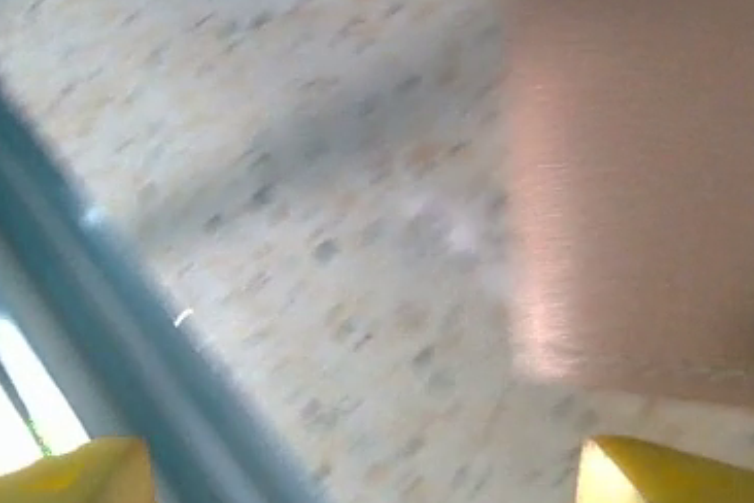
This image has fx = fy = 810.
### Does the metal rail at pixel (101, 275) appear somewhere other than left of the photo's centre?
no

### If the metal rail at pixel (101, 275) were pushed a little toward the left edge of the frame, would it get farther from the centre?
yes

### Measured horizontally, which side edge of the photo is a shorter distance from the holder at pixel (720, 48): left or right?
right

